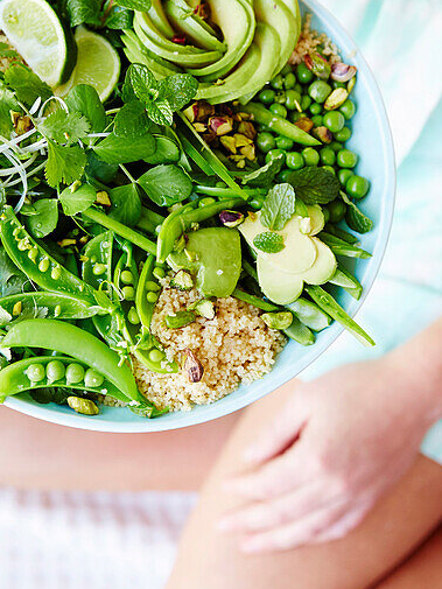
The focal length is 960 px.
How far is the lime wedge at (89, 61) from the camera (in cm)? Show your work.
Edge pixels: (83, 27), (59, 96)
Actual size ≈ 4.5 cm
Size in pixels = √((83 − 59)² + (96 − 27)²) = 73 px
Depth = focal length × actual size ÷ size in pixels = 960 × 4.5 ÷ 73 = 59.2 cm
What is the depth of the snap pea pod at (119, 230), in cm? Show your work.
Edge pixels: (84, 210), (157, 249)
Actual size ≈ 4.8 cm
Size in pixels = √((157 − 84)² + (249 − 210)²) = 83 px
Depth = focal length × actual size ÷ size in pixels = 960 × 4.8 ÷ 83 = 55.5 cm
